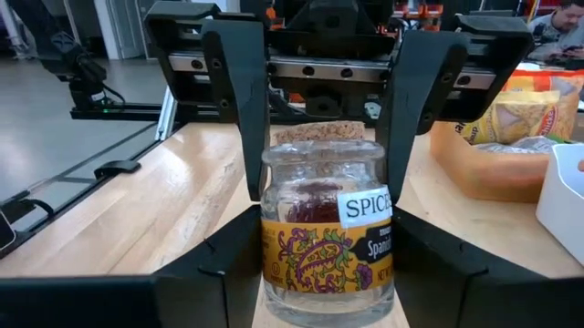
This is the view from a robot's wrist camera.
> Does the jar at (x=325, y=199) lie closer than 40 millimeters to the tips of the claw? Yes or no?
Yes
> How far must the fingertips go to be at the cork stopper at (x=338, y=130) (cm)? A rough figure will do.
4 centimeters
